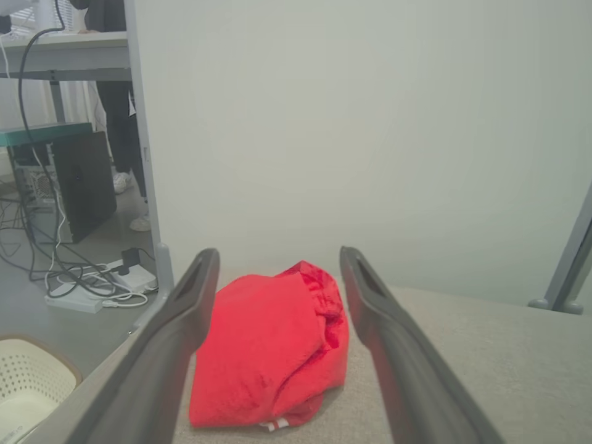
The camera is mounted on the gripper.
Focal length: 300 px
Q1. How far from the desk @ (x=14, y=53) is the white power strip @ (x=78, y=301) (centimeters)? Reply in plain English.
A1. It comes to 72.9cm.

Q2. Can you tell if the black computer tower @ (x=76, y=185) is more than 300cm away from the camera?
A2. No

Q3. Pick the nearer of the desk @ (x=14, y=53) and the white power strip @ (x=78, y=301). Reply in plain English.
A3. Pretty sure it's the desk.

Q4. Is the camera more than 4cm away from the point at (x=172, y=407)?
A4. Yes

Q5. What is the depth value of the pale partition @ (x=385, y=123) (centimeters)? Reply in plain English.
A5. It's roughly 61.4cm from the lens.

Q6. What's the depth of the point at (x=583, y=163) in this frame (centimeters)? Reply in plain English.
A6. Maybe 56.9cm.

